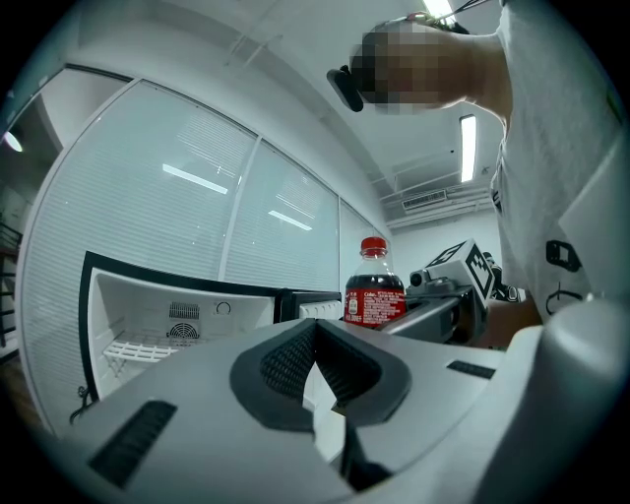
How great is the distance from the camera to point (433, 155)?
1.794 meters

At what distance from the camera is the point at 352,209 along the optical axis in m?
1.901

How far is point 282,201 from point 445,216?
10.364ft

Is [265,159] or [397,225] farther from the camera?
[397,225]

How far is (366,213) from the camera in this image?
221.8 cm

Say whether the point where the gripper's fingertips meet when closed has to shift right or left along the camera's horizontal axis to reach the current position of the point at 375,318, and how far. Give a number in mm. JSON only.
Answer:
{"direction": "right", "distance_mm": 42}

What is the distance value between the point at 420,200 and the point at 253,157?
9.461 ft

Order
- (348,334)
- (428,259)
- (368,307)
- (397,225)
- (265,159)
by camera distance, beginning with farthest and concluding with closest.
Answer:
(397,225)
(428,259)
(265,159)
(368,307)
(348,334)

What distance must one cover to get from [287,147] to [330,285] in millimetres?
1329

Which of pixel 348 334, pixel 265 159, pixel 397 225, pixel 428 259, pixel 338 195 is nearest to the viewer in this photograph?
pixel 348 334

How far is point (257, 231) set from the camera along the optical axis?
2.907ft

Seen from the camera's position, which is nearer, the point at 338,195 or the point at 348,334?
the point at 348,334

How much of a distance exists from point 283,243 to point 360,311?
3.101 feet

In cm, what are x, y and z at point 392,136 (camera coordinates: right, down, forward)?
(110.1, -166.4, 168.7)

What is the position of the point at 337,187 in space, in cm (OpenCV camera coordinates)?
(25.1, -75.6, 166.5)

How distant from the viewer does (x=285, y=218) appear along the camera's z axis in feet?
3.515

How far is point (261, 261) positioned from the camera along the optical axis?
2.885ft

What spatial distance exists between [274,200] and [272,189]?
86mm

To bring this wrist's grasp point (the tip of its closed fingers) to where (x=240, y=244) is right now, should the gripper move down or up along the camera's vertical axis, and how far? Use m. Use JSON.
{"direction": "up", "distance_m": 0.092}

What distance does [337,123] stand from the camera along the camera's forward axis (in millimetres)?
1684

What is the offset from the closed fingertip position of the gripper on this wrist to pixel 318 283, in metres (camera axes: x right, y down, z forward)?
(0.014, 0.213, 1.122)

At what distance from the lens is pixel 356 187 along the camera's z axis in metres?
2.095

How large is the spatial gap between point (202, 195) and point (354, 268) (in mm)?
1597

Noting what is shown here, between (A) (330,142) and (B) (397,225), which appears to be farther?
(B) (397,225)

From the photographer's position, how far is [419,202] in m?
2.425

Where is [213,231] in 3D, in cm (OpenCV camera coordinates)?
(-54.6, -10.4, 69.6)

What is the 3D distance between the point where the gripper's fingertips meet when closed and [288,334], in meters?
0.036
